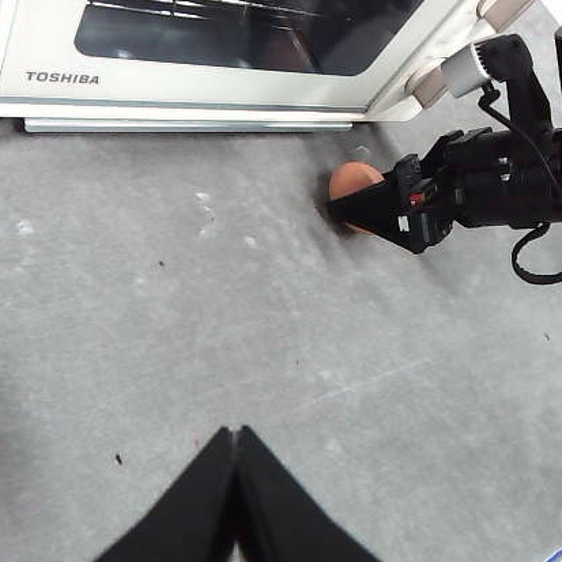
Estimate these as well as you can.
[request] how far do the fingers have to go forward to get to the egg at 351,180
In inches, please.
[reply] 13.9 inches
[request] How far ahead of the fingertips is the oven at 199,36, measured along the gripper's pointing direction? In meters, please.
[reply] 0.276 meters
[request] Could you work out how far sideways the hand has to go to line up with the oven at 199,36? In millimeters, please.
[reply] Left: 22 millimeters
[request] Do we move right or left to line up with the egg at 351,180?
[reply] Right
